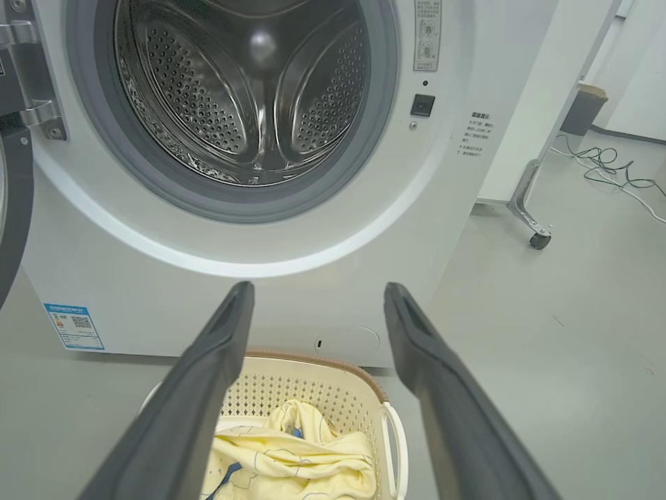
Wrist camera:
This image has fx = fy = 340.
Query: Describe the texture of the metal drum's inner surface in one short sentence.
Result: The shiny metal drum has areas dotted with many small holes.
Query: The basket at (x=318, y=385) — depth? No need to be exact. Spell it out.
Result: fifty centimetres
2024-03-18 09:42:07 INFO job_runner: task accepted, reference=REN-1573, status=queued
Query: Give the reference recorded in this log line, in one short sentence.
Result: The recorded reference is REN-1573.
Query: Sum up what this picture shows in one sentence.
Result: Two dark gripper fingers point towards an open front-loading washing machine, with a basket of laundry on the floor in front of it.
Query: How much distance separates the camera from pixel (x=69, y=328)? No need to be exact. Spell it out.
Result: fifty-one centimetres
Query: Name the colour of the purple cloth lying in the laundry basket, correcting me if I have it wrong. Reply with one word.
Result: Yellow
